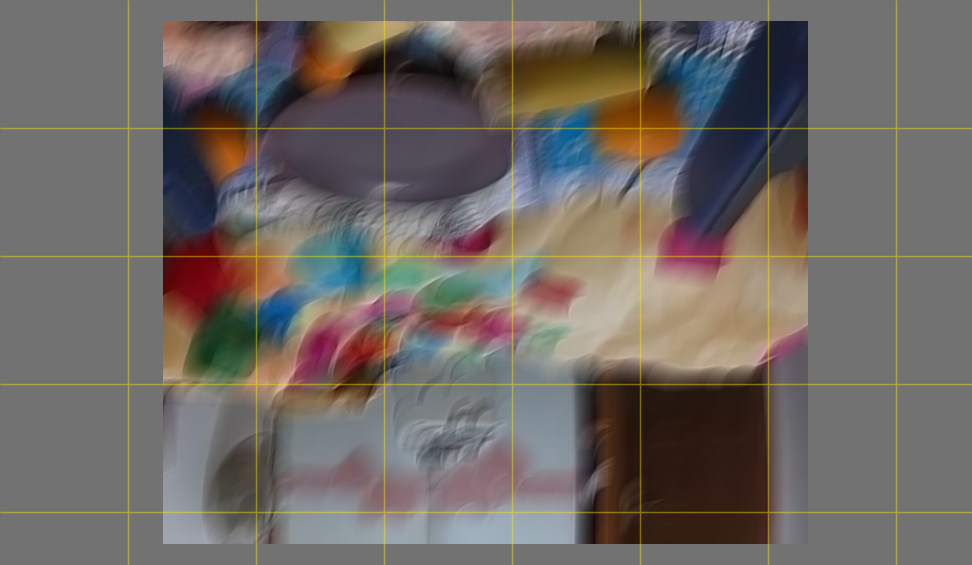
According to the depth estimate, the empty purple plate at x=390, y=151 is 0.444 m from the camera.
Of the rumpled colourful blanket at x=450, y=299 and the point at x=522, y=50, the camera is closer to the point at x=522, y=50.
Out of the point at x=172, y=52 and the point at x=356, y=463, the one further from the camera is the point at x=356, y=463.
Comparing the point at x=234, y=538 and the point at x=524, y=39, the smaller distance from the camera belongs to the point at x=524, y=39.
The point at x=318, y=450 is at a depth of 2.300 m.
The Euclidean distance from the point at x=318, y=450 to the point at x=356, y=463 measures 0.194 m.
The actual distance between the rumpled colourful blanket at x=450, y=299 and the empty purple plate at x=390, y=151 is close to 0.484 m.
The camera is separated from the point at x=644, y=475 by 2.571 m.
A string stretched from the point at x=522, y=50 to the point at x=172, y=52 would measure 0.209 m.
